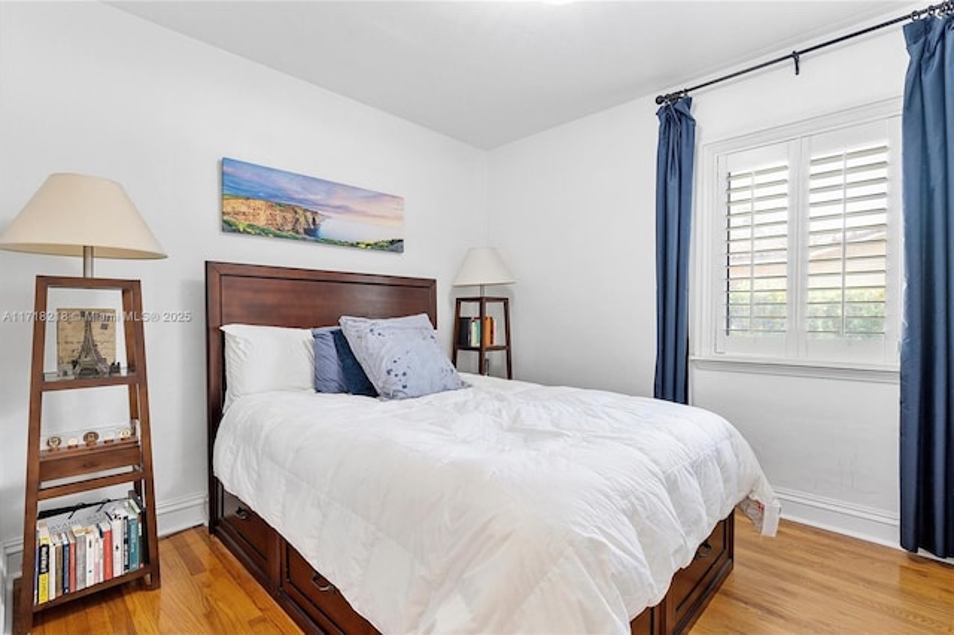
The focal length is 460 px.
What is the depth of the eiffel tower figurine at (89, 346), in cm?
179.4
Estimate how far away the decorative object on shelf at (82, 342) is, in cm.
179.2
